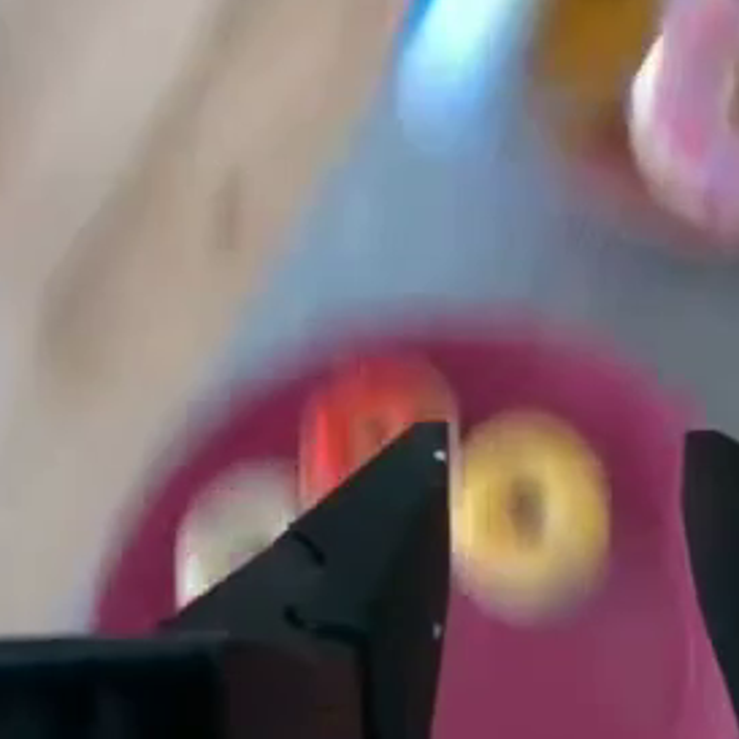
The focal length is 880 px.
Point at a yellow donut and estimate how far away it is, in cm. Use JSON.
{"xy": [529, 480], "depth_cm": 30.7}
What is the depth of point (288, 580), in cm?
6.7
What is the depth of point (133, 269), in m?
0.362
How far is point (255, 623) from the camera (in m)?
0.060
